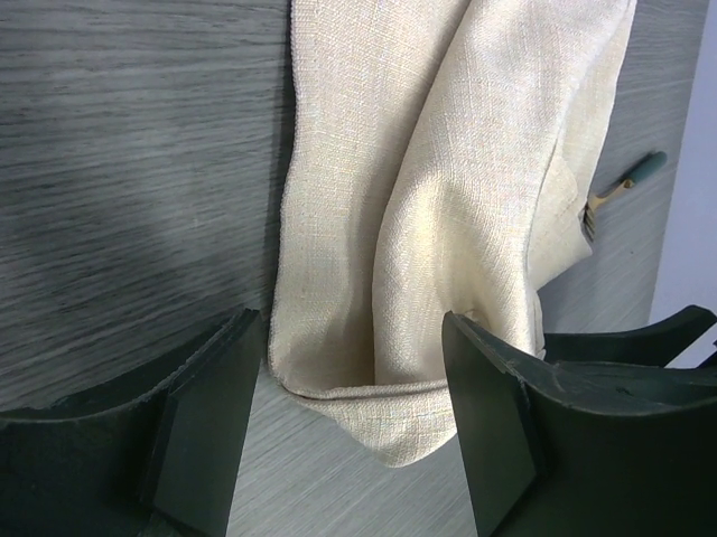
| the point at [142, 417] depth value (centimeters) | 7 |
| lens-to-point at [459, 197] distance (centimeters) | 17 |
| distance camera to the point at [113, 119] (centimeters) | 11 |
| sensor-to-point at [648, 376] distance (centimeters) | 22 |
